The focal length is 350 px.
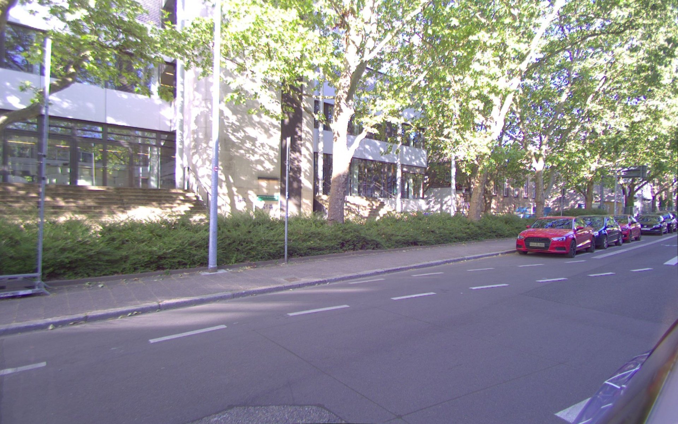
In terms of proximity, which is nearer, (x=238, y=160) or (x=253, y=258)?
(x=253, y=258)

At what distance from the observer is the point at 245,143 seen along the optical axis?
17228 mm

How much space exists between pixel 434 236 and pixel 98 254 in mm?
11180

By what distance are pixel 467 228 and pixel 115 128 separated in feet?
69.4

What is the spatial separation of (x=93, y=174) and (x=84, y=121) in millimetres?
2494

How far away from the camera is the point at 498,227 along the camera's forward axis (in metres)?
17.3

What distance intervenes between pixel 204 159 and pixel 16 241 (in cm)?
1018

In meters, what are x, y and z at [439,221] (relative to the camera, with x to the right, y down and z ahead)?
(4.74, 0.56, 15.79)

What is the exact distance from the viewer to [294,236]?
9953mm

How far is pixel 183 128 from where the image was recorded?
16361 mm

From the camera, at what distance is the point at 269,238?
9.54 m

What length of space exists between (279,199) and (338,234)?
833 cm

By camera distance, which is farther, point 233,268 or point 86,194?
point 86,194

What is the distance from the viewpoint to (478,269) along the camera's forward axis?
9266mm

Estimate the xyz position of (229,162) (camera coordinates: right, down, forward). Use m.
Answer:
(-5.03, -2.09, 16.76)

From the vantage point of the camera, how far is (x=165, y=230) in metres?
8.60

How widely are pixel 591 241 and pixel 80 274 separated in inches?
634

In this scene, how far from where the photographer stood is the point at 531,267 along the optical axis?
9.68 m

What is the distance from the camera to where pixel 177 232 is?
8.38 m

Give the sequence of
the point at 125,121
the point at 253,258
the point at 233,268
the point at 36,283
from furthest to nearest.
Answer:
1. the point at 125,121
2. the point at 253,258
3. the point at 233,268
4. the point at 36,283

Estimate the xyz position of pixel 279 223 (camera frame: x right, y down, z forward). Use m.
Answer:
(-1.73, 0.46, 10.93)

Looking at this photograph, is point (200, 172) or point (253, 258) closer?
point (253, 258)

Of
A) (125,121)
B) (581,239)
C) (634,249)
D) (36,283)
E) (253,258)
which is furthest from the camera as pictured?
(125,121)
